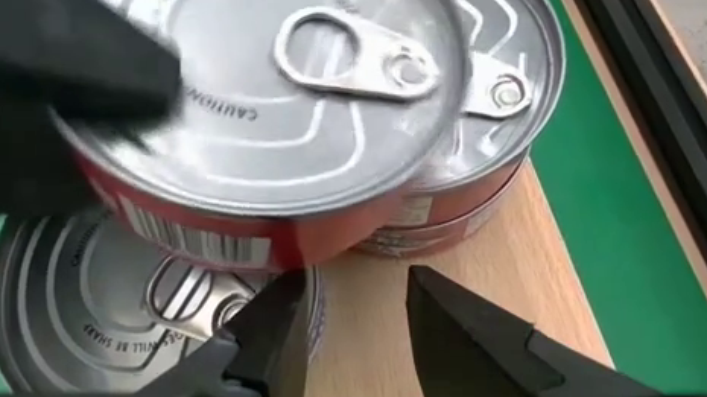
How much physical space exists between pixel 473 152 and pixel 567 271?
81 millimetres

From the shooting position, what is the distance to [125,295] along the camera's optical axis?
0.125 metres

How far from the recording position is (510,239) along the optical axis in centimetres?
19.2

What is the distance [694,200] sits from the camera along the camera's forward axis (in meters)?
0.218

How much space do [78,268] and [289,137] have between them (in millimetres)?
79

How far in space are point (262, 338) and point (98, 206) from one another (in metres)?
0.072

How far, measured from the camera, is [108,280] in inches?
4.96

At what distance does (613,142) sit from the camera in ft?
0.776

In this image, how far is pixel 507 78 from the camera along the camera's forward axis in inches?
5.26

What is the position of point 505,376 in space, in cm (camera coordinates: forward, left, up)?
(6.5, -1.9, -2.3)

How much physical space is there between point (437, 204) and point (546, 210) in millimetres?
76

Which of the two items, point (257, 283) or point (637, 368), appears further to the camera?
point (637, 368)

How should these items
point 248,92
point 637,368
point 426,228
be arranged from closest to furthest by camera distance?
point 248,92 → point 426,228 → point 637,368

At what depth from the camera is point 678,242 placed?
21.6 centimetres

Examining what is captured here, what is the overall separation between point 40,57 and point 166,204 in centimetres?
2.9

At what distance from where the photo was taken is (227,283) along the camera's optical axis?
4.89 inches

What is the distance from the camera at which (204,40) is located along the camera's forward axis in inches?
3.58

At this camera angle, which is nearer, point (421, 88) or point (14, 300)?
point (421, 88)

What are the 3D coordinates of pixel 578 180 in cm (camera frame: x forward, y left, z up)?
(23.1, -9.9, 0.8)

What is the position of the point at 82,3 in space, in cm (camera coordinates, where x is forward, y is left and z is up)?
(7.8, 4.5, 3.2)

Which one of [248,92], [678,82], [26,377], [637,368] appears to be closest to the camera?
[248,92]

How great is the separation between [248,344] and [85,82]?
4.8 centimetres

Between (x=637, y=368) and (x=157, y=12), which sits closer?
(x=157, y=12)
